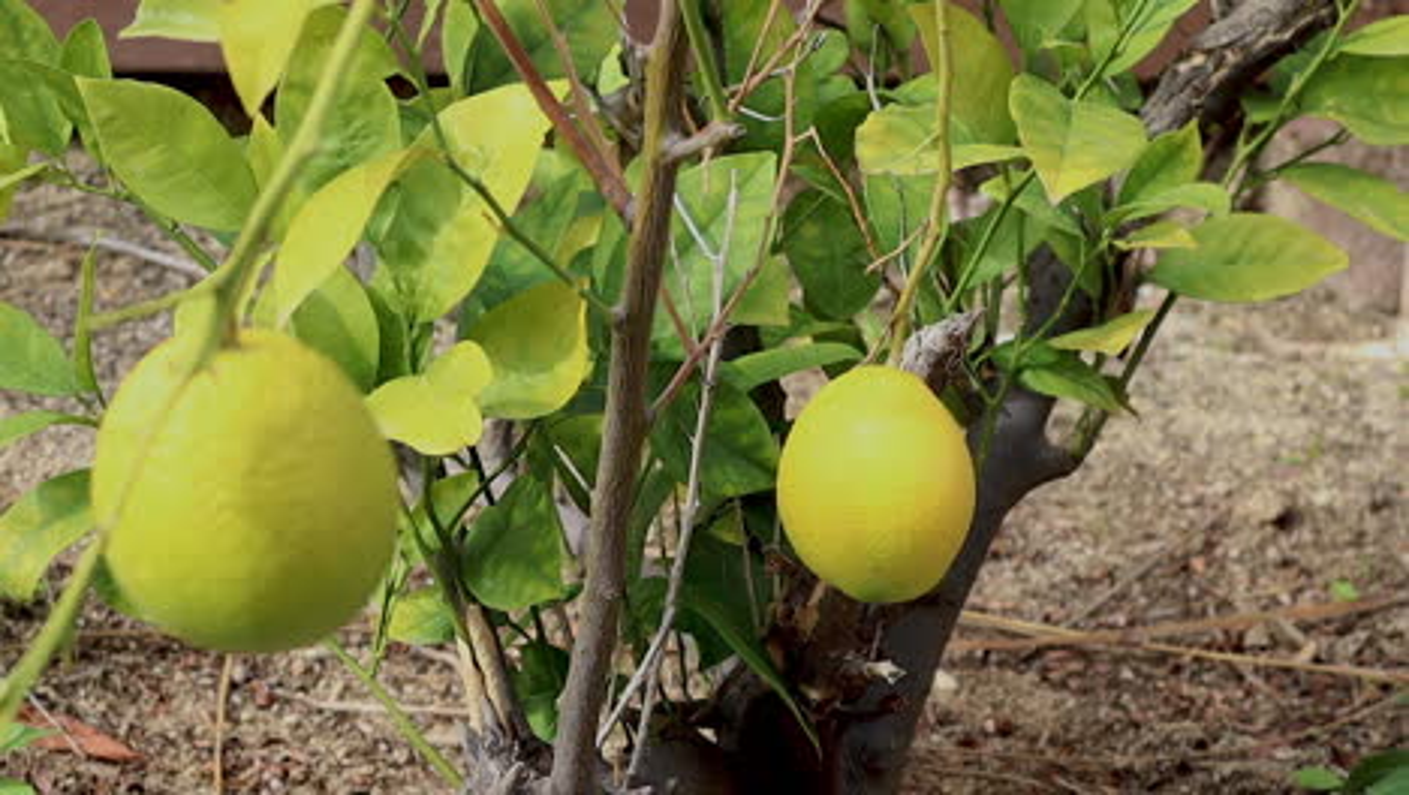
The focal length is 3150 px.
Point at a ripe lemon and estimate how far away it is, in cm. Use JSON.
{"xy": [245, 495], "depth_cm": 69.2}
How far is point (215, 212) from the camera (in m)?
1.01
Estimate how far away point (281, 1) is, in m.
0.77
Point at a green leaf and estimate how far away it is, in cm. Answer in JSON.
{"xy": [459, 212], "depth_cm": 99.9}
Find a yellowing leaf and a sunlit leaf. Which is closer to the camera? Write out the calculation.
Yellowing leaf: pixel (332, 227), depth ≈ 83.1 cm
Sunlit leaf: pixel (1247, 260), depth ≈ 116.5 cm
Compare the depths: 83.1 < 116.5
Closer to the camera: yellowing leaf
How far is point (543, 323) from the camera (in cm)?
100.2
